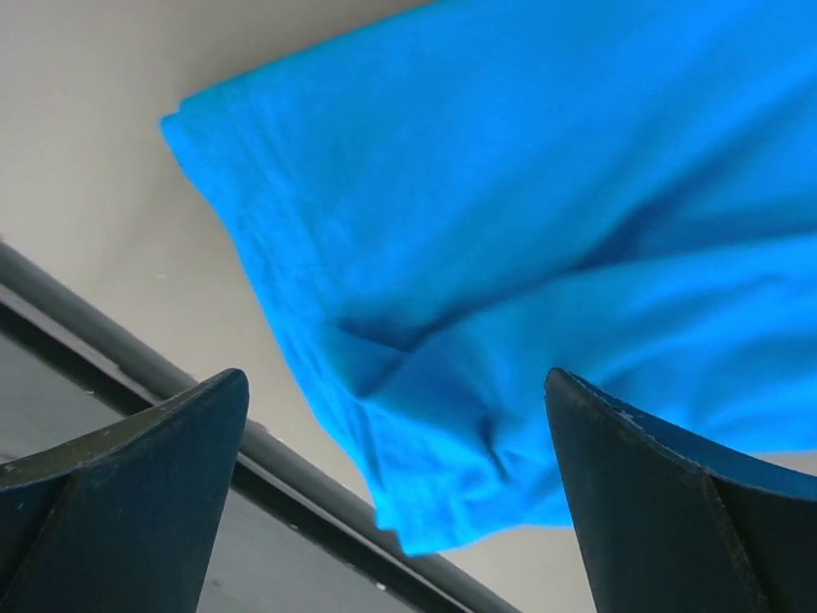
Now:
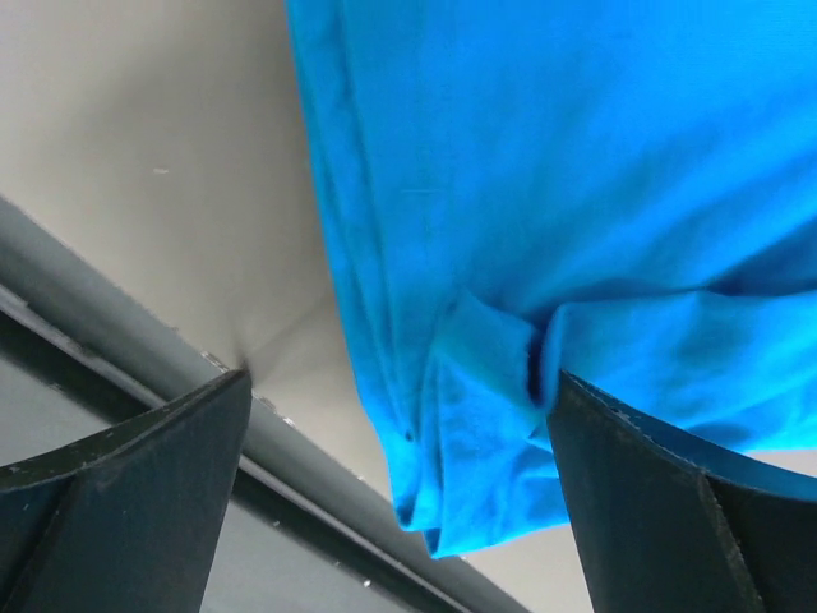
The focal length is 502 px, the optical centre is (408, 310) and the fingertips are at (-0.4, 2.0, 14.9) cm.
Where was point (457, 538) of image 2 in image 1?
[417, 537]
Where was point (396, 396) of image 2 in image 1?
[338, 415]
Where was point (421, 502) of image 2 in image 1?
[375, 500]
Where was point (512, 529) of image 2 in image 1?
[472, 532]
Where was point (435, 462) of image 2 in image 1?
[374, 468]
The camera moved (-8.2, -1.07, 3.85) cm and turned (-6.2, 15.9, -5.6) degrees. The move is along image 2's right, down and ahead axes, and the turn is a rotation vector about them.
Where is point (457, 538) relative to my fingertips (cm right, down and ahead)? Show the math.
In image 1: (417, 537)
Lens distortion: small
Corrected for the turn = (417, 537) rotated by (6.2, -15.9, 5.6) degrees = (257, 475)
Disparity in x = 257 − 457 = -200 px
Pixels from centre = 257 − 408 = -151 px
Depth = (focal length × move right − pixels from centre × move ahead) ÷ disparity = (502 × (-8.2) − (-151) × 3.85) ÷ (-200) = (-4116.4 − (-581.35)) ÷ (-200) = -3535.05 ÷ (-200) = 17.7 cm
Right of the camera = (x − centre x) × depth ÷ focal length = (457 − 408) × 17.7 ÷ 502 = 1.7 cm
Down from the camera = (y − centre y) × depth ÷ focal length = (538 − 310) × 17.7 ÷ 502 = 8.0 cm
Offset = (right, down, depth) − fingertips = (1.7, 8.0, 17.7) − (-0.4, 2.0, 14.9) = (2.1, 6.0, 2.8) cm
Would the fingertips close on that exact spot? no
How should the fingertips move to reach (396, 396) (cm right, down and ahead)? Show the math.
In image 1: (338, 415)
Lens distortion: small
Corrected for the turn = (338, 415) rotated by (6.2, -15.9, 5.6) degrees = (181, 351)
Disparity in x = 181 − 396 = -215 px
Pixels from centre = 181 − 408 = -227 px
Depth = (focal length × move right − pixels from centre × move ahead) ÷ disparity = (502 × (-8.2) − (-227) × 3.85) ÷ (-215) = (-4116.4 − (-873.95)) ÷ (-215) = -3242.45 ÷ (-215) = 15.1 cm
Right of the camera = (x − centre x) × depth ÷ focal length = (396 − 408) × 15.1 ÷ 502 = -0.4 cm
Down from the camera = (y − centre y) × depth ÷ focal length = (396 − 310) × 15.1 ÷ 502 = 2.6 cm
Offset = (right, down, depth) − fingertips = (-0.4, 2.6, 15.1) − (-0.4, 2.0, 14.9) = (0.0, 0.6, 0.2) cm
Would the fingertips close on that exact spot? yes
